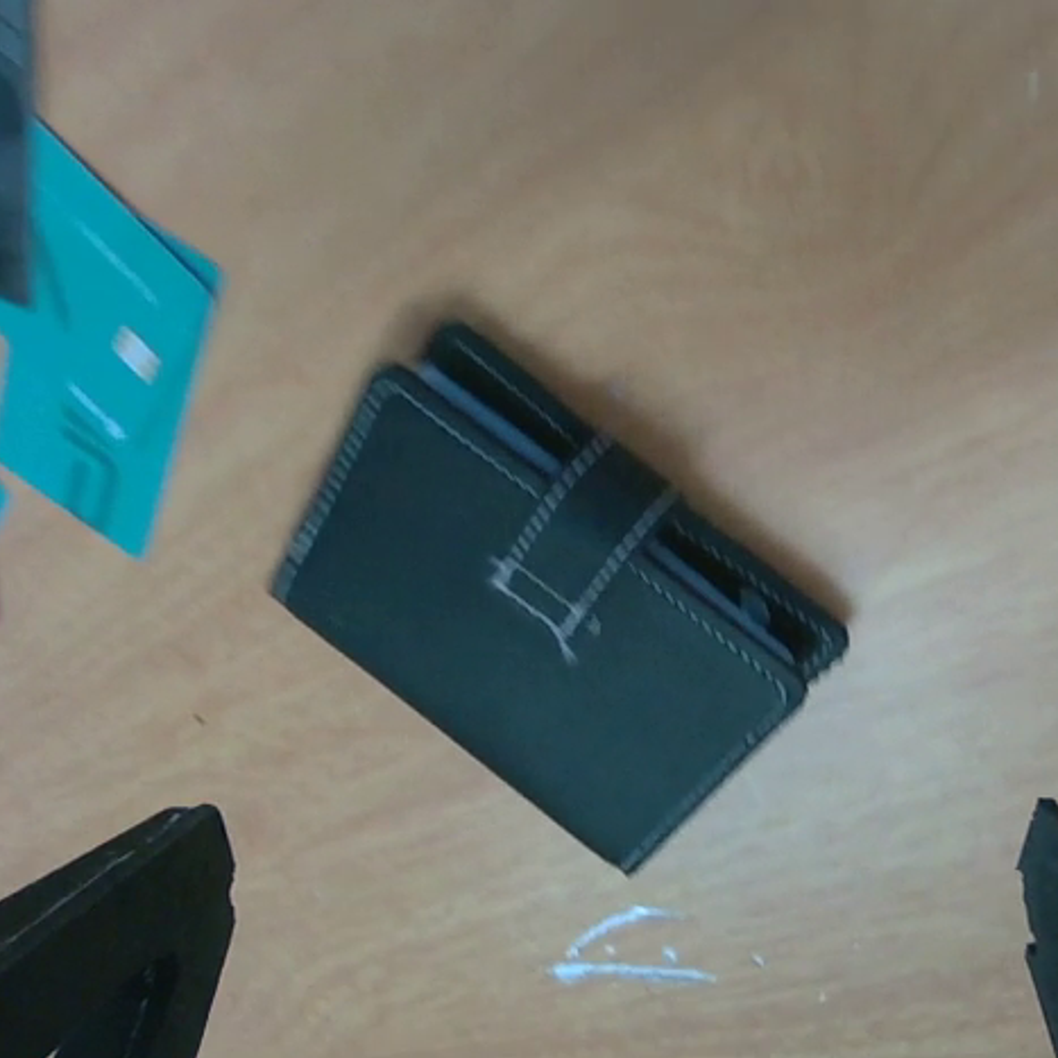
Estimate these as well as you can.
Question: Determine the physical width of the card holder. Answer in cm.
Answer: 10.2 centimeters

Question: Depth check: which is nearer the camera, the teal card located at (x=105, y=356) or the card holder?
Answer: The card holder

